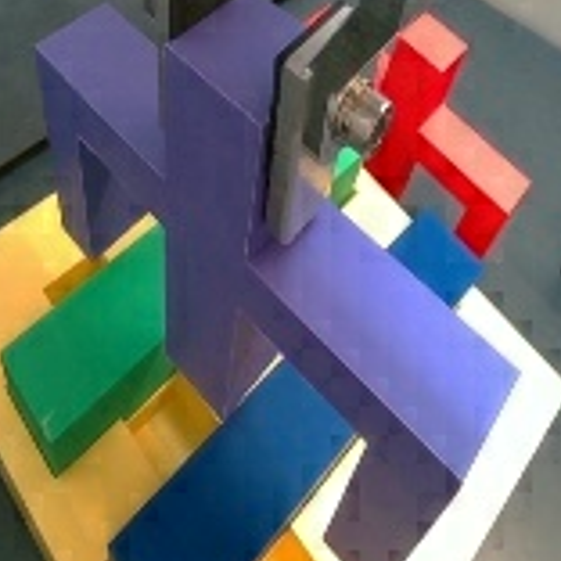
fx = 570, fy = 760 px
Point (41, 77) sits 178 millimeters from the camera.
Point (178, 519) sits 200 millimeters from the camera.
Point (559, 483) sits 343 millimeters from the camera.
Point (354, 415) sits 142 millimeters from the camera.
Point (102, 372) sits 219 millimeters from the camera.
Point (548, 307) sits 403 millimeters from the camera.
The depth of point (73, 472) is 224 millimeters.
